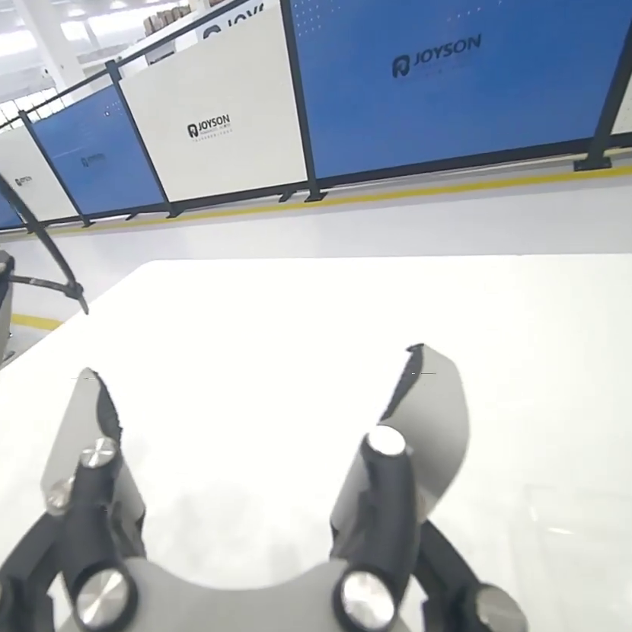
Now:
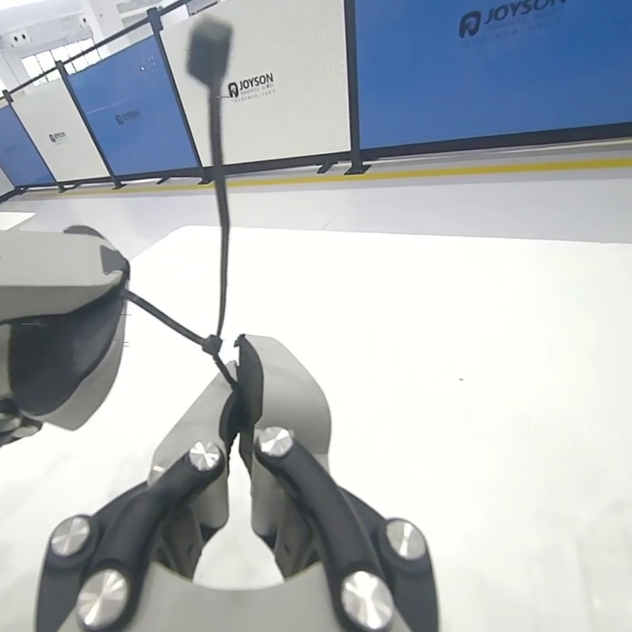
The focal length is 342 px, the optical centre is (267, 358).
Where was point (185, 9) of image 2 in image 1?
[144, 59]
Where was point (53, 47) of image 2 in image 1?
[16, 97]
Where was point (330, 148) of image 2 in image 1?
[289, 178]
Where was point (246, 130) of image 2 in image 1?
[207, 166]
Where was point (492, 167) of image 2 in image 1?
[437, 189]
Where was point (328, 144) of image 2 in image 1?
[286, 175]
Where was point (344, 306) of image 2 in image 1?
[294, 324]
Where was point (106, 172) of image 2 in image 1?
[74, 212]
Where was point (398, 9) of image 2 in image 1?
[338, 55]
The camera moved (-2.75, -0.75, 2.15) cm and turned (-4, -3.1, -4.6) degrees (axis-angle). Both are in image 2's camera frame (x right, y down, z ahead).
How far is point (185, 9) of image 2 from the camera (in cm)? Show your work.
Match in image 1: (144, 59)
Lens distortion: small
With the camera's turn undone = (144, 59) rotated by (4, 3.1, 4.6) degrees = (183, 11)
Shift in x = 183 - 185 = -2 px, too small to triangulate
Depth ~ 200.9 cm
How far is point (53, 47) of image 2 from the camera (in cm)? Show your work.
Match in image 1: (16, 97)
Lens distortion: small
With the camera's turn undone = (16, 97) rotated by (4, 3.1, 4.6) degrees = (52, 48)
Shift in x = 52 - 53 = -1 px, too small to triangulate
Depth ~ 380.0 cm
